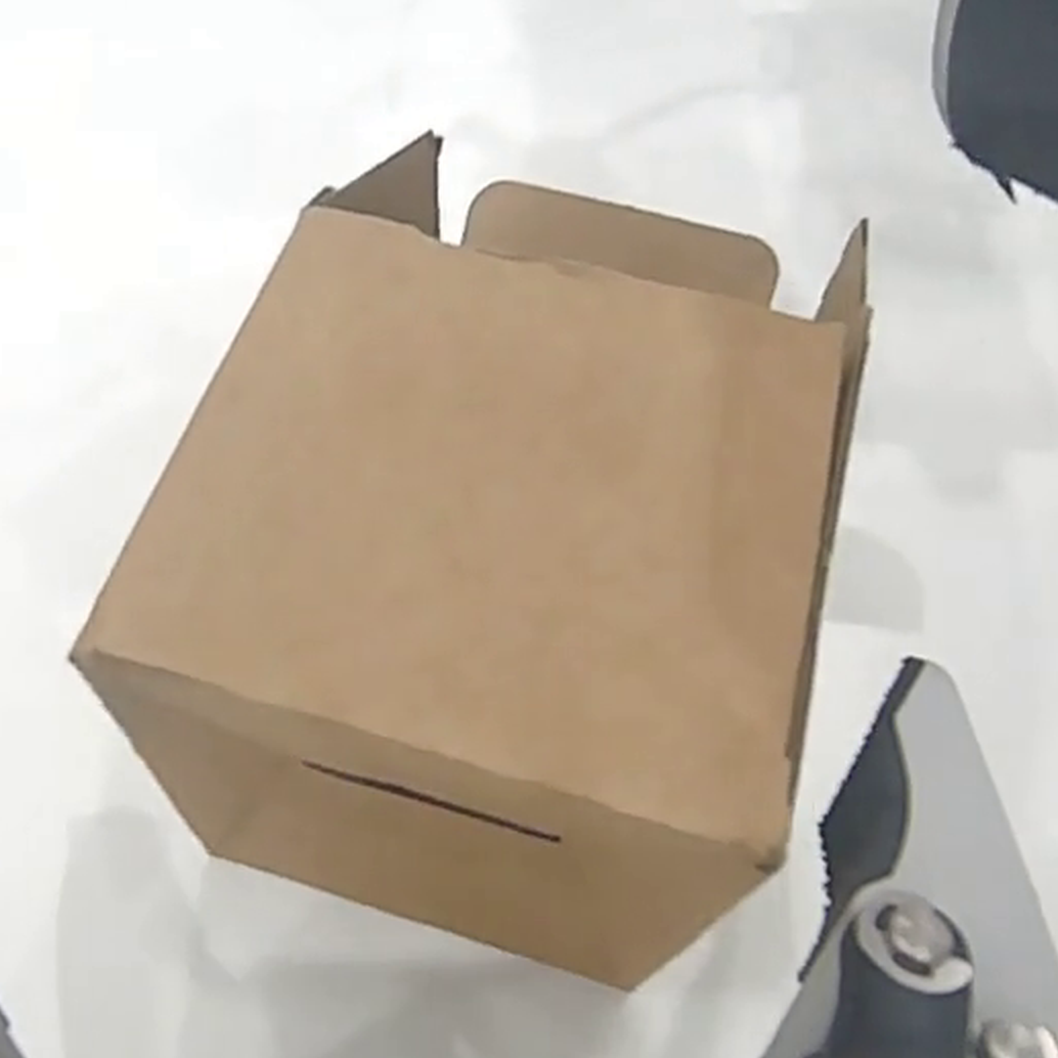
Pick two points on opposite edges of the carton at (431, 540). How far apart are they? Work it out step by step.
Real span ≈ 7.8 cm
Edges: (161, 477), (816, 630)
Span in pixels = √((816 - 161)² + (630 - 477)²) = 673 px
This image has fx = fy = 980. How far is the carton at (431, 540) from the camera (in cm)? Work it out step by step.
Depth = focal length · real span / span in pixels = 980 · 7.8 / 673 = 11.4 cm
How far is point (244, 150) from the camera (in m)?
0.278
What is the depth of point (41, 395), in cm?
23.5
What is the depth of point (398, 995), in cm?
16.7
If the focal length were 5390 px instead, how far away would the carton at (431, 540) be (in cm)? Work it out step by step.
Depth = focal length · real span / span in pixels = 5390 · 7.8 / 673 = 62.5 cm
